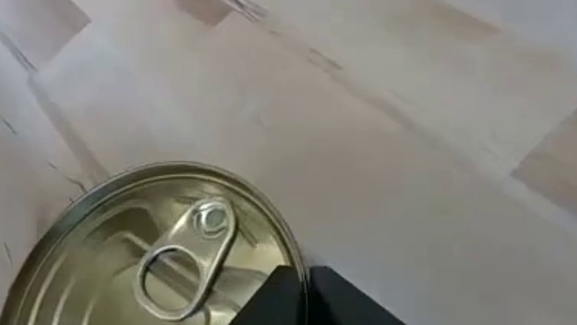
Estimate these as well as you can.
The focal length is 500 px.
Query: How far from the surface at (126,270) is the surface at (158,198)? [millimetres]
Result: 22 millimetres
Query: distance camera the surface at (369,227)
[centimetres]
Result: 14.5 centimetres
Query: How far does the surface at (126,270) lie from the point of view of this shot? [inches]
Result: 5.4 inches
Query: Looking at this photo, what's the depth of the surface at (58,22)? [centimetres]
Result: 24.5 centimetres
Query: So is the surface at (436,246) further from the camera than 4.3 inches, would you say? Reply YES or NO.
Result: YES
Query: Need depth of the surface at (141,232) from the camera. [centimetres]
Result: 13.9 centimetres
